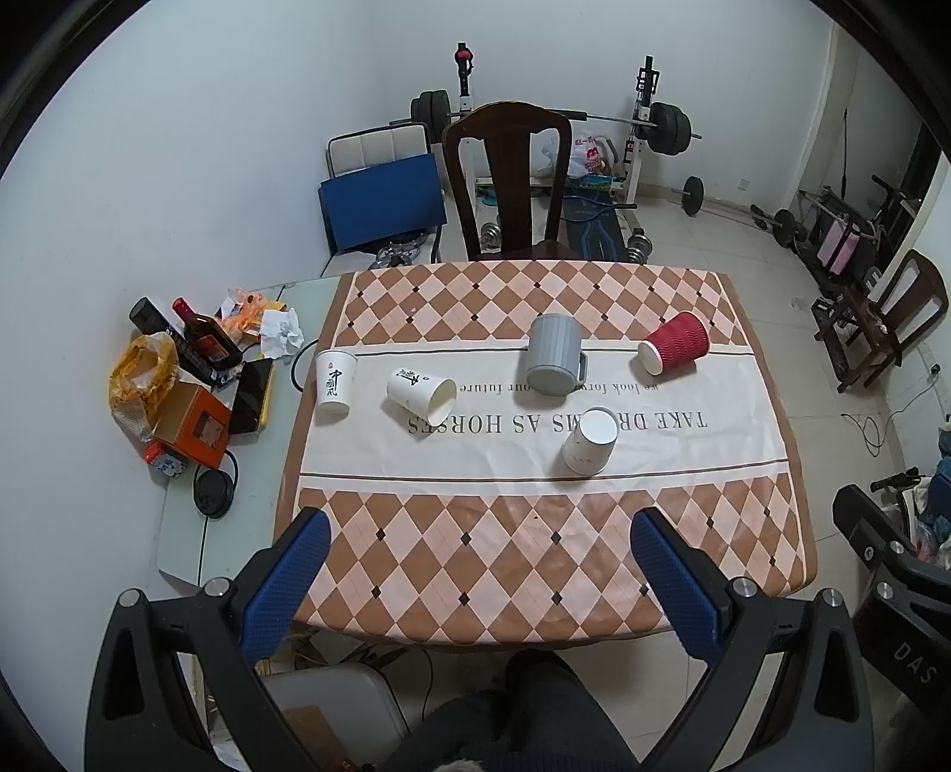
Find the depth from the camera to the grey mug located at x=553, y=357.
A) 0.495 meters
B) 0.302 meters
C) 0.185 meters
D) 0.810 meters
A

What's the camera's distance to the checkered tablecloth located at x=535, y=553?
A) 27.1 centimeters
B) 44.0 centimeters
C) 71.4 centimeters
B

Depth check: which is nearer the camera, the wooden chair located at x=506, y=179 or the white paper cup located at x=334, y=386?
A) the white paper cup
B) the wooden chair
A

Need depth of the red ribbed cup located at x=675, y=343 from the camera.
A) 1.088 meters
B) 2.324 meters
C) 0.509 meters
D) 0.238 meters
C

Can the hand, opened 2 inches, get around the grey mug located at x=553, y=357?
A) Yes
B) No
B

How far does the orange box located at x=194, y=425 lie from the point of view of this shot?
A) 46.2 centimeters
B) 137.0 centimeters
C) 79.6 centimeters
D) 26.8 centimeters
A

